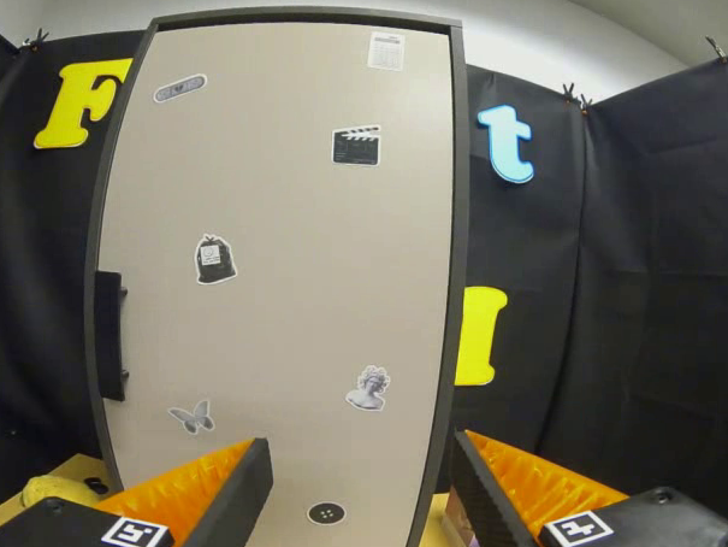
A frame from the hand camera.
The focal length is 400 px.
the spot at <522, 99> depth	1032 mm
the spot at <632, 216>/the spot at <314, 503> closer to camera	the spot at <314, 503>
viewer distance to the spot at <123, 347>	343 mm
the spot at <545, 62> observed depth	1103 mm
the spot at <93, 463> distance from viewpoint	726 mm
